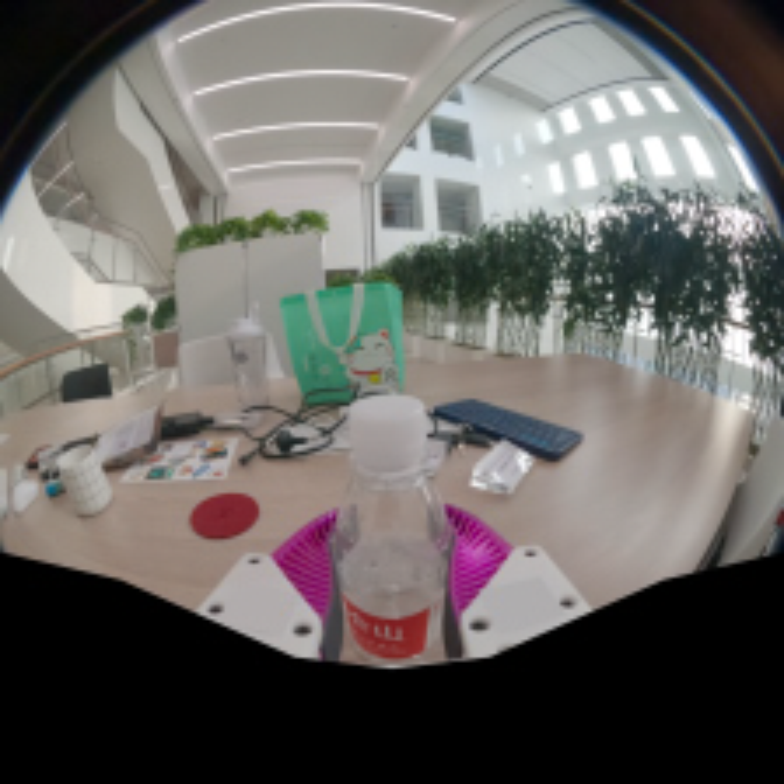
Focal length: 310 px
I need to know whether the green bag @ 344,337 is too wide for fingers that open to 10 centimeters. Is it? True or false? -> True.
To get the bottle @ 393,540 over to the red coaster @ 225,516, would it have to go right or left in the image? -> Left.
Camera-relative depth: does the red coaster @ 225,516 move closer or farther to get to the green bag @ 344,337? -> Farther.
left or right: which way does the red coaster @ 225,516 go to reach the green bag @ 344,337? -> Right.
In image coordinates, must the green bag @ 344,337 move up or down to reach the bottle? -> Down.
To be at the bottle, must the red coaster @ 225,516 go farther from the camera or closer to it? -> Closer.
